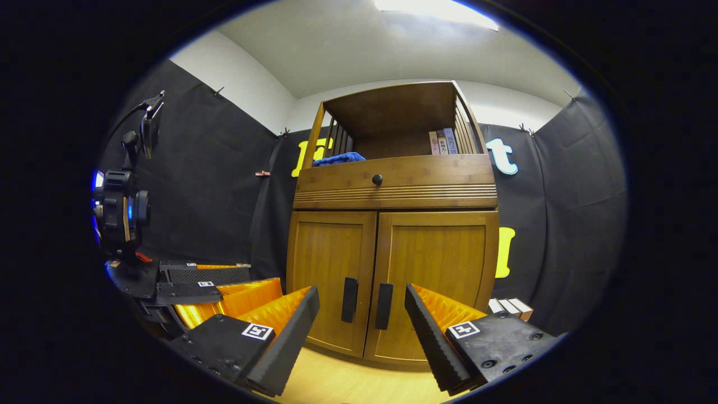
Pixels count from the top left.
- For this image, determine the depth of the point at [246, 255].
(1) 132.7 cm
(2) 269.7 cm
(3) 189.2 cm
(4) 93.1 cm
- 4
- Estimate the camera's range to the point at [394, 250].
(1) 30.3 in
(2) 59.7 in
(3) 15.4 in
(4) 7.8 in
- 3
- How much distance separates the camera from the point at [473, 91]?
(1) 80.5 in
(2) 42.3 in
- 2
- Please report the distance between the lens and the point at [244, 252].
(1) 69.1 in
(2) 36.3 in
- 2
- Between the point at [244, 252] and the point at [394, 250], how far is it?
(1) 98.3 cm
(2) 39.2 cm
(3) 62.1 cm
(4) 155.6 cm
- 1
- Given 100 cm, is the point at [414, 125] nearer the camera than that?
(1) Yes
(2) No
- 1
